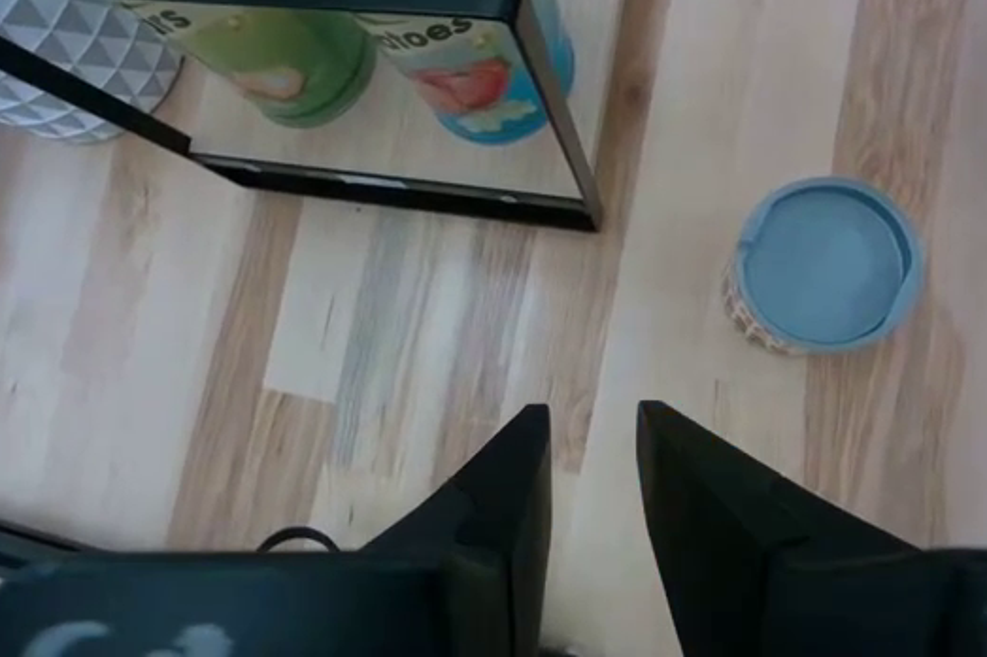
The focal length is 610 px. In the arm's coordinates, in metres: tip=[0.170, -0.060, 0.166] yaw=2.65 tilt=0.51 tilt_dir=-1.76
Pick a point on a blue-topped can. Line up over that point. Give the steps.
Blue-topped can: at (825, 272)
Going straight down, the gripper lands at: (623, 415)
Gap right in the image ≈ 0.078 m
Gap up in the image ≈ 0.053 m
Image right, in the arm's axes = (cos(yaw), sin(yaw)) = (cos(2.65), sin(2.65)) = (-0.882, 0.472)
Image up, in the arm's axes = (-sin(yaw), cos(yaw)) = (-0.472, -0.882)
Move = gap right * image right + gap up * image up = 0.078 * (-0.882, 0.472) + 0.053 * (-0.472, -0.882) = (-0.094, -0.010) m
Target = tip + move = (0.170, -0.060) + (-0.094, -0.010) = (0.076, -0.070) m
Distance to move = sqrt((-0.094)^2 + (-0.010)^2) = 0.095 m
Lined up before moving (within 0.02 m)? 0.095 >= 0.02, so no
